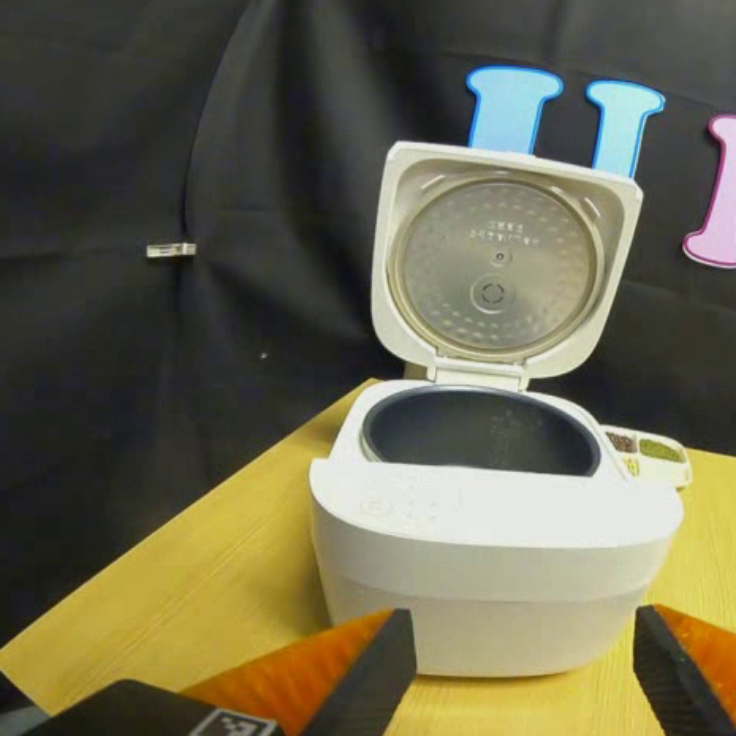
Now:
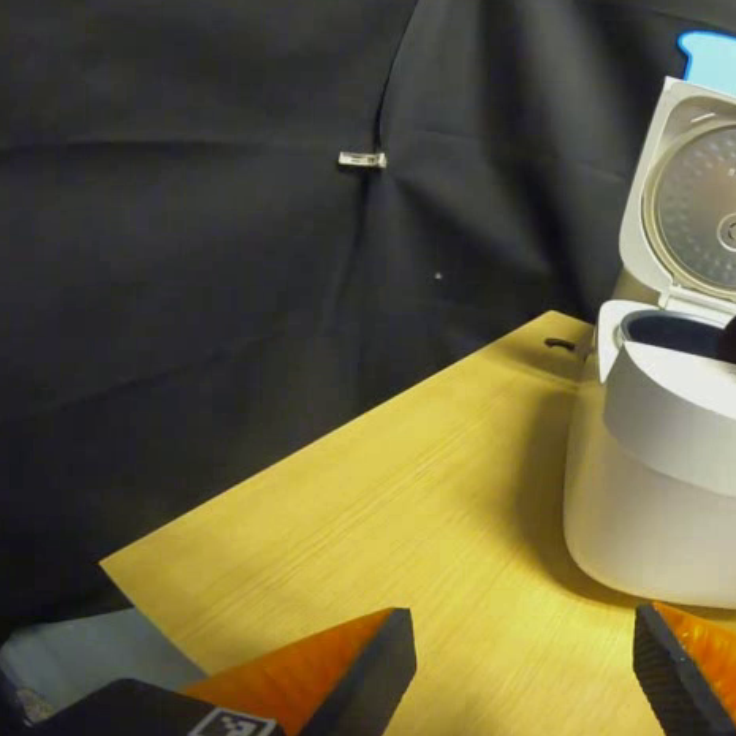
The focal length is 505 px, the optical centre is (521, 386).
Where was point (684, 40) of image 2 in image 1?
[472, 78]
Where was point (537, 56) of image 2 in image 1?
[328, 119]
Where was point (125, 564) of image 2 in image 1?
[7, 659]
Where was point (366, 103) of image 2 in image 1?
[170, 190]
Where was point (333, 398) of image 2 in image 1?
[188, 482]
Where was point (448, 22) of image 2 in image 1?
[246, 94]
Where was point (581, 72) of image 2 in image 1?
[370, 130]
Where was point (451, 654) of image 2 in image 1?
hidden
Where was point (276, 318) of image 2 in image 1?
[117, 415]
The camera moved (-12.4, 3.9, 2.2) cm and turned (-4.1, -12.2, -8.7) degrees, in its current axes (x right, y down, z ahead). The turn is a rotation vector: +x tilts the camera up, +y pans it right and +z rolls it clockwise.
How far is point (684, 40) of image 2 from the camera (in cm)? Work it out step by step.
Same point in image 1: (472, 78)
Lens distortion: too large to triangulate
Depth ≈ 63.9 cm
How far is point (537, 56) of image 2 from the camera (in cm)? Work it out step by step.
Same point in image 1: (328, 119)
Lens distortion: too large to triangulate
Depth ≈ 71.5 cm
